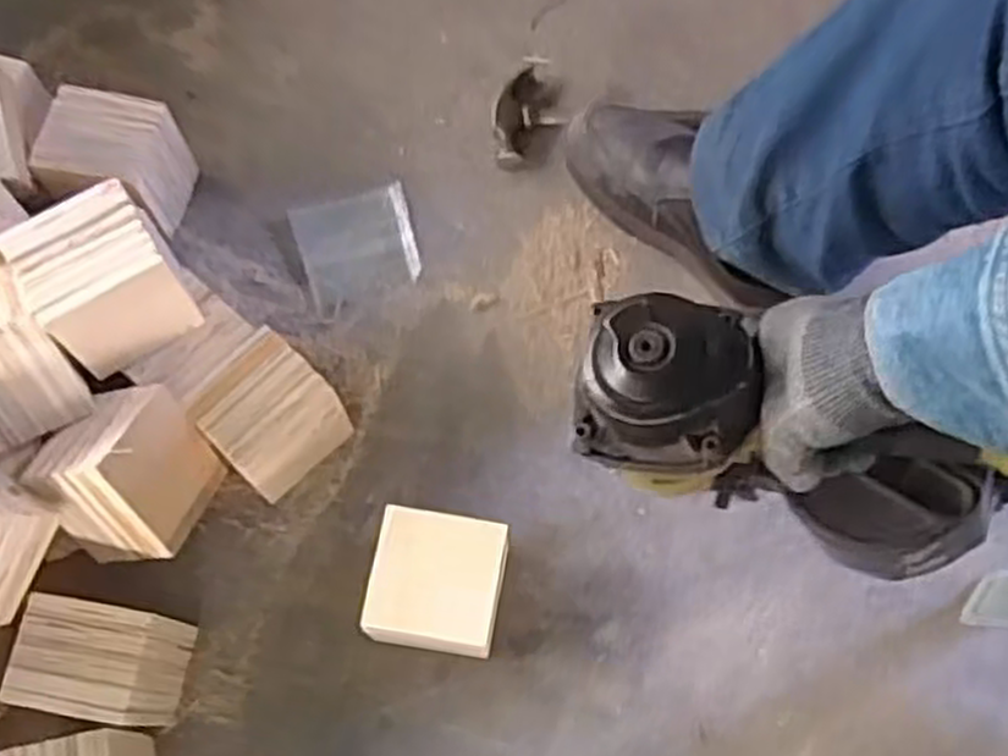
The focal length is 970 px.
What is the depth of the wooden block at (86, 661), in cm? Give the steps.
Opposite edges: (12, 646), (185, 680)
Real size ≈ 13.3 cm
Size in the image = √((185 − 12)² + (680 − 646)²) = 176 px
Distance = focal length × real size ÷ size in the image = 970 × 13.3 ÷ 176 = 73.3 cm
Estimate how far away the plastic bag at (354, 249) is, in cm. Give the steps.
Opposite edges: (302, 266), (414, 235)
Real size ≈ 10.5 cm
Size in the image = √((414 − 302)² + (266 − 235)²) = 116 px
Distance = focal length × real size ÷ size in the image = 970 × 10.5 ÷ 116 = 87.8 cm
